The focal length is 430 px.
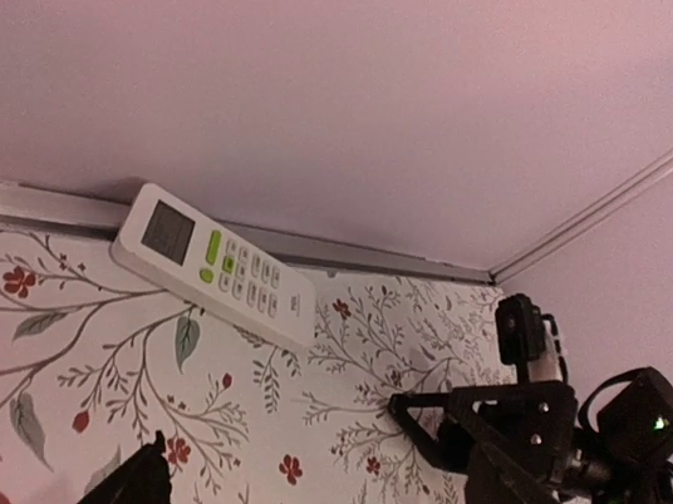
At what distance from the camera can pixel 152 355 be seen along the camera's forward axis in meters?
0.198

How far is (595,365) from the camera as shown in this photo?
2.187 ft

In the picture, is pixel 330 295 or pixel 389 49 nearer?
pixel 389 49

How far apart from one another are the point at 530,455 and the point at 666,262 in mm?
620

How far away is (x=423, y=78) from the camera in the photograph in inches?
9.99

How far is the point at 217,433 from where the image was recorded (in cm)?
20.1

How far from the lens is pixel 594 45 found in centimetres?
27.4

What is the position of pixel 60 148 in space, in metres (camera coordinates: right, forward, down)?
(-0.146, 0.190, -0.055)

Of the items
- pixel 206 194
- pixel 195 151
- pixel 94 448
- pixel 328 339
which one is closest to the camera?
pixel 94 448

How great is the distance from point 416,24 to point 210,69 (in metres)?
0.114

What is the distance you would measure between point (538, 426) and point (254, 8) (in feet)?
0.904

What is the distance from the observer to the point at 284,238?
0.355 metres

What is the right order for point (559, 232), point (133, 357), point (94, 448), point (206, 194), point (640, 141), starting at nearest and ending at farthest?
point (94, 448) < point (133, 357) < point (206, 194) < point (640, 141) < point (559, 232)

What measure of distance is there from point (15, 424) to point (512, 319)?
1.072ft

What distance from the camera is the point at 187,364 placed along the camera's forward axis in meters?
0.211

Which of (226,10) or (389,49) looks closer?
(226,10)

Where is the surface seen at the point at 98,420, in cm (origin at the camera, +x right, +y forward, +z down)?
(-10.4, 15.8, 7.5)

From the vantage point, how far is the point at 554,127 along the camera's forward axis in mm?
372

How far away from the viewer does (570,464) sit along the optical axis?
239mm

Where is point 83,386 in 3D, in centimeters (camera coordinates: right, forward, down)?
(-11.2, 16.1, 6.1)

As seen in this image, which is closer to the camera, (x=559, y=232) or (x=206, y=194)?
(x=206, y=194)

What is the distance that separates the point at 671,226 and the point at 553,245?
0.234m

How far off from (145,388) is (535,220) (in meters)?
0.597
